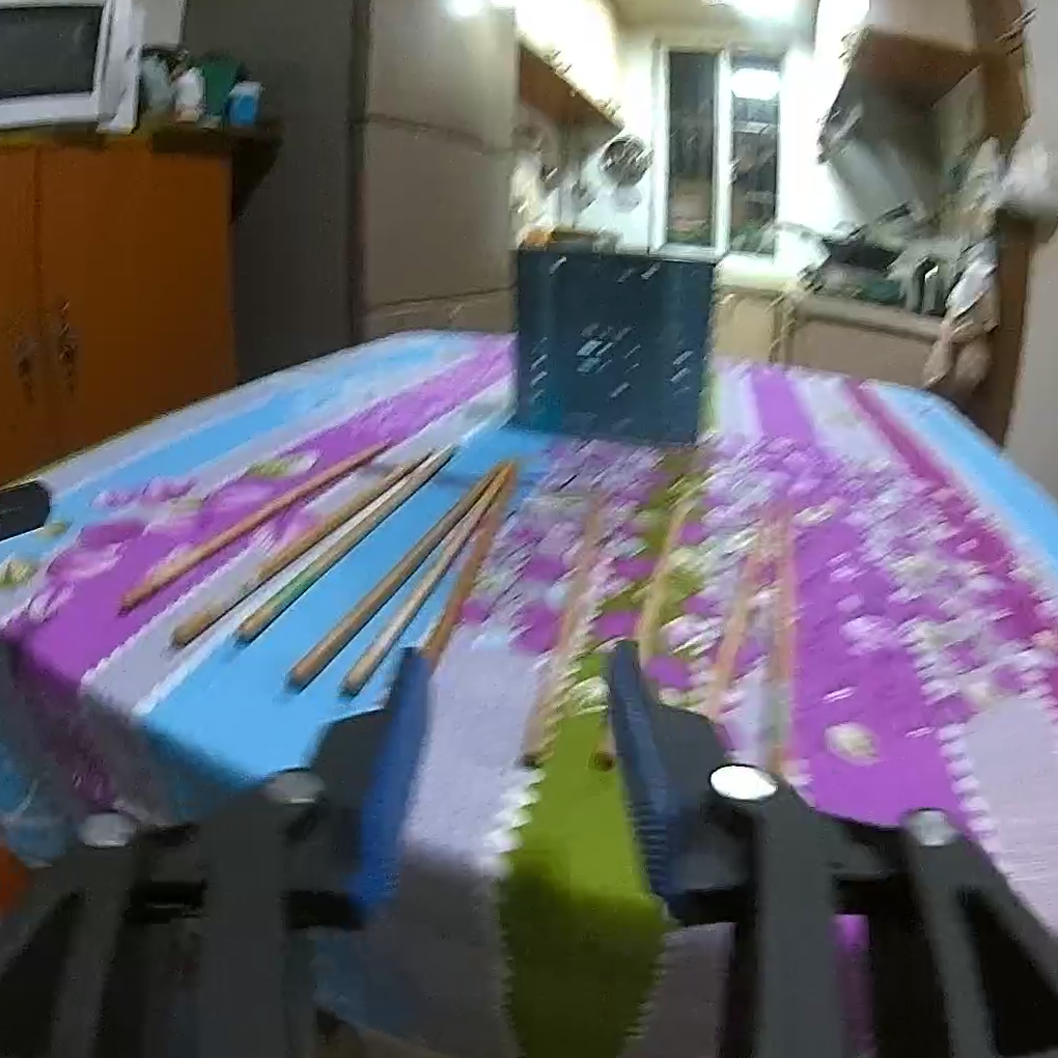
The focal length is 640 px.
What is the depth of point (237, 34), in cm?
95.5
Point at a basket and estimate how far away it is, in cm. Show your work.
Location: (609, 357)
Endpoints: (515, 335), (709, 354)
Apparent span = √((709 - 515)² + (354 - 335)²) = 195 px
Physical span ≈ 13.8 cm
Depth = focal length · physical span / apparent span = 640 · 13.8 / 195 = 45.3 cm
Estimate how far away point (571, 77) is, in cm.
223.7
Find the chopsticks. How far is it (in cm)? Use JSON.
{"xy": [351, 543], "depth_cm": 30.2}
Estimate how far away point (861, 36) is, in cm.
128.3
